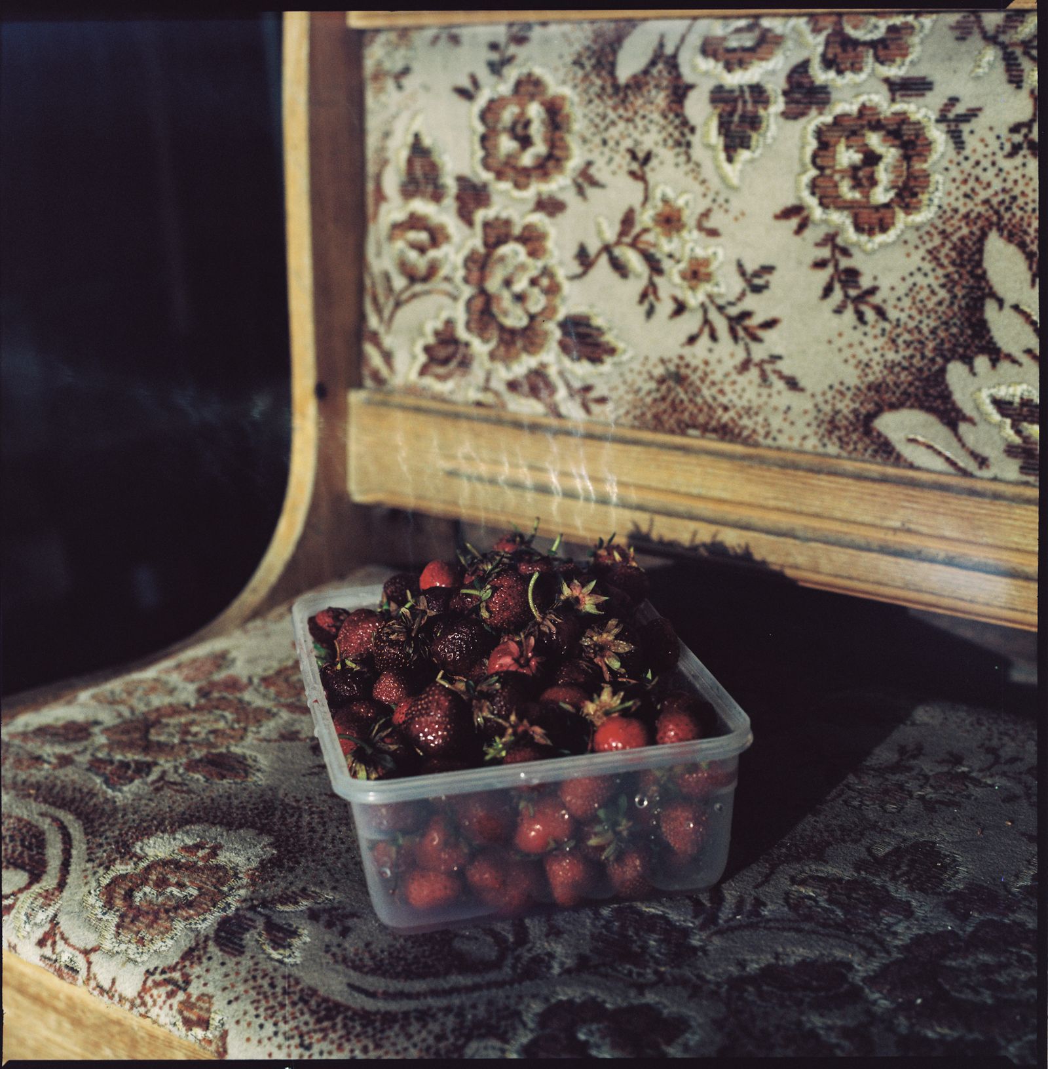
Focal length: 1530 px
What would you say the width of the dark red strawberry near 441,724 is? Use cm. About 2.5 cm
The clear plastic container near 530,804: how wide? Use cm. About 14.6 cm
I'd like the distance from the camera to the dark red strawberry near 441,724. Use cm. About 56.9 cm
